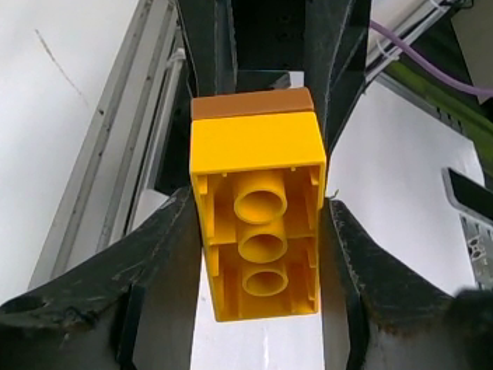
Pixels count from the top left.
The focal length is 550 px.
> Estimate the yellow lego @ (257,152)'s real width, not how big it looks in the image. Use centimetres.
3.0 centimetres.
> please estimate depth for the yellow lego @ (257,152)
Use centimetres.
13.0 centimetres.
